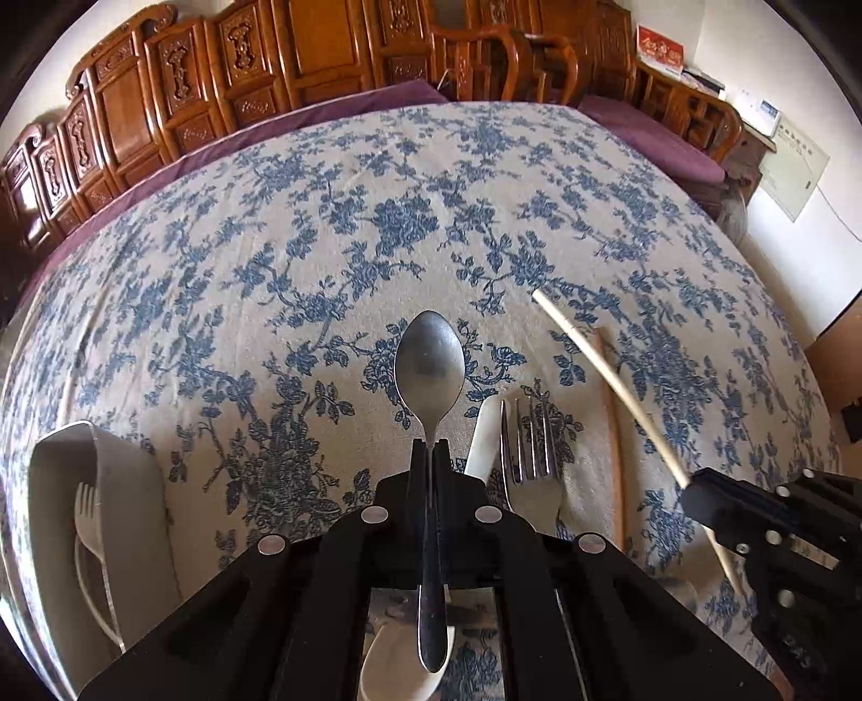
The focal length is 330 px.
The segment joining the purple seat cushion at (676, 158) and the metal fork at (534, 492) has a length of 0.910 m.
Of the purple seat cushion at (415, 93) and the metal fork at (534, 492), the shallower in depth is the metal fork.
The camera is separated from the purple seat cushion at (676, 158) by 0.534 m.
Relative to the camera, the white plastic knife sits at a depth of 0.142 m.
